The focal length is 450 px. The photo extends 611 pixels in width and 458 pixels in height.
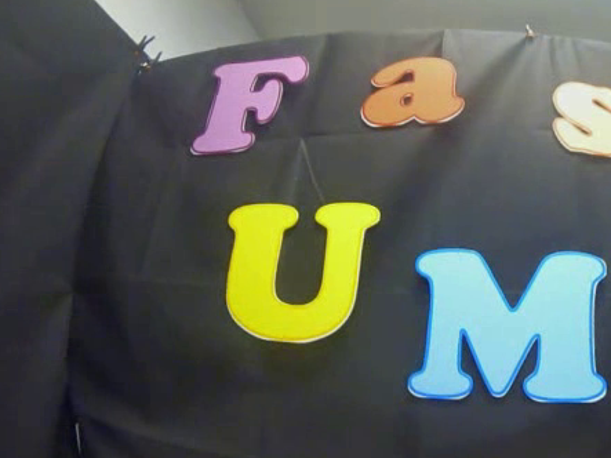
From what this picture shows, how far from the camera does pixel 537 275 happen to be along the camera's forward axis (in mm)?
651

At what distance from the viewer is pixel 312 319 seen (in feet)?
2.505

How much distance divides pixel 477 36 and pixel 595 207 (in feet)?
1.574

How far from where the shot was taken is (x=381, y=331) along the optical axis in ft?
2.355

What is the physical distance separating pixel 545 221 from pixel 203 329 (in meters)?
0.656

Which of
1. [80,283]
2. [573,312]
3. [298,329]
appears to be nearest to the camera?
[573,312]

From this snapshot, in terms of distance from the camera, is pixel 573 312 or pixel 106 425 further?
pixel 106 425

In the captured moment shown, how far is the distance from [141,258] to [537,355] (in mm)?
804

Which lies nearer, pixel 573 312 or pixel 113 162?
pixel 573 312

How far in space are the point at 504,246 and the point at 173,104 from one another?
833mm

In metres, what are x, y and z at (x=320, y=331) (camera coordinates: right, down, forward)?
(0.022, 0.198, 0.752)

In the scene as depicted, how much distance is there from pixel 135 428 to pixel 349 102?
34.32 inches

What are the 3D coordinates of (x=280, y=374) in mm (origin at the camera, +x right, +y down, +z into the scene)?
(-53, 286, 760)

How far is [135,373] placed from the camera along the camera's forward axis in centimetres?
87.5

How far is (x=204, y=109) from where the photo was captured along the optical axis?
990 mm

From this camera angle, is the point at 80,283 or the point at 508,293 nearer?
the point at 508,293

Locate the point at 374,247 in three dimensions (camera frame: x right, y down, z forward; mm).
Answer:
(116, 36, 760)

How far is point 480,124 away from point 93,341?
953 mm

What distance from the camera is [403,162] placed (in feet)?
2.581

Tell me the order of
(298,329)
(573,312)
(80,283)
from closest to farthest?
(573,312) < (298,329) < (80,283)

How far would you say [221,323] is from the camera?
82.7 centimetres

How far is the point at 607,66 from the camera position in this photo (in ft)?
2.363

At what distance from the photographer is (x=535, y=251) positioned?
0.665 meters
